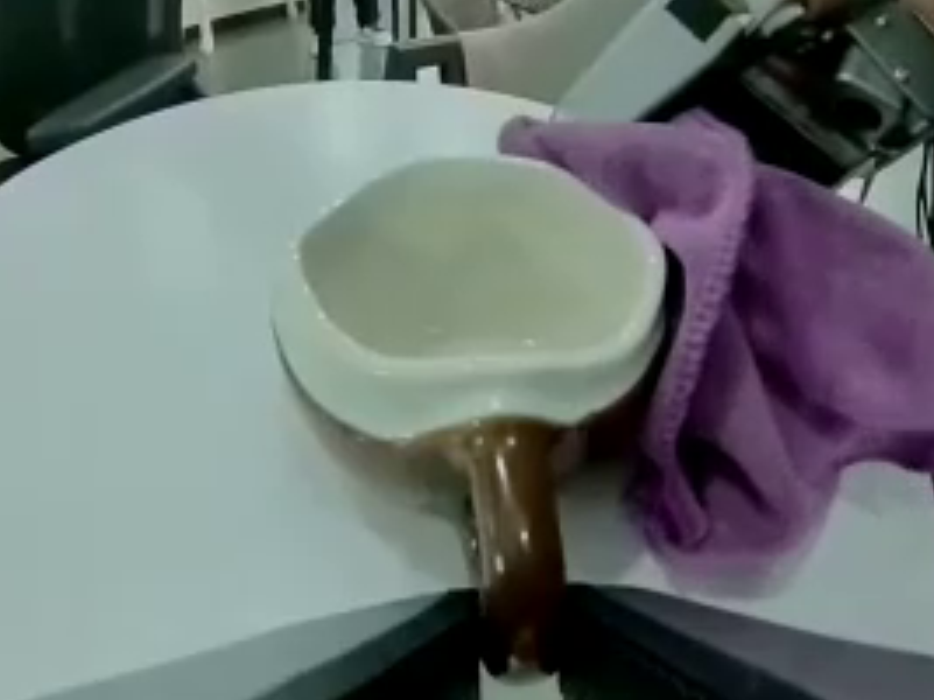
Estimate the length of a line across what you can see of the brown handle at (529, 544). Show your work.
Physical size ≈ 1.7 cm
Edge pixels: (473, 549), (561, 542)
Apparent size = √((561 − 473)² + (549 − 542)²) = 88 px
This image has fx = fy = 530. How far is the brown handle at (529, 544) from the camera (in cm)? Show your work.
Distance = focal length × physical size ÷ apparent size = 530 × 1.7 ÷ 88 = 10.2 cm
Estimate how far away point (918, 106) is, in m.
0.143
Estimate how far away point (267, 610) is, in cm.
13.0
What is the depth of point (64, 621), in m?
0.115
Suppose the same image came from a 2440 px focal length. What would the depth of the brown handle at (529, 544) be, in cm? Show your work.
Distance = focal length × physical size ÷ apparent size = 2440 × 1.7 ÷ 88 = 47.1 cm
